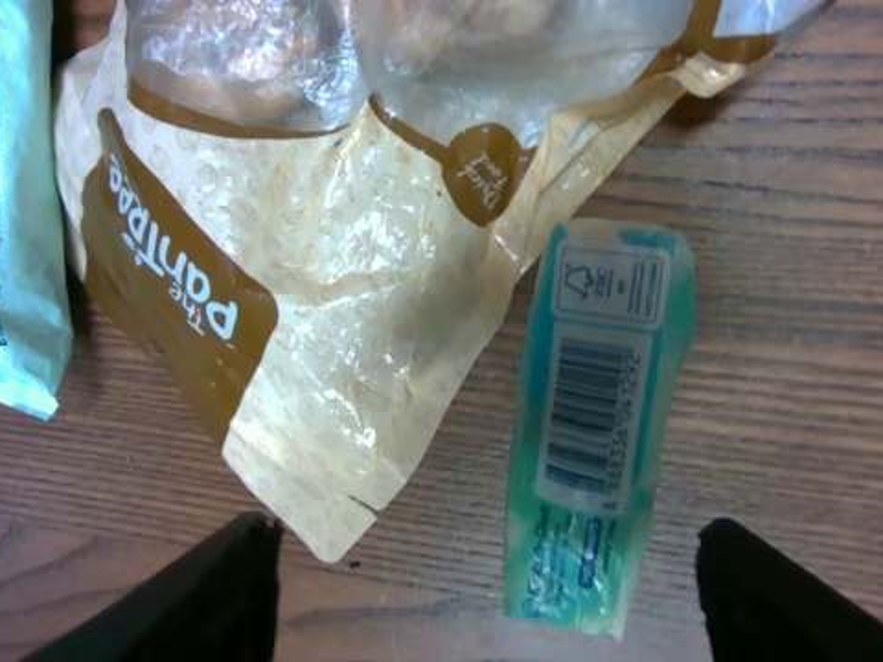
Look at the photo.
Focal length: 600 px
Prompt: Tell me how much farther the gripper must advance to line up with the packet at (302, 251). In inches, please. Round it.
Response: That'd be 2 in.

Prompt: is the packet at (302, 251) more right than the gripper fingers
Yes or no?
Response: No.

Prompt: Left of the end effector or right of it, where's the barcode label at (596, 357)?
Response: Hmm, right.

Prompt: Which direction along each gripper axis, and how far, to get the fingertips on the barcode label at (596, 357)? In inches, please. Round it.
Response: Move 1 in right, 1 in up and 1 in forward.

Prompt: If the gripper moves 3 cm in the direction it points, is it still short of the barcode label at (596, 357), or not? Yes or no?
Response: No.

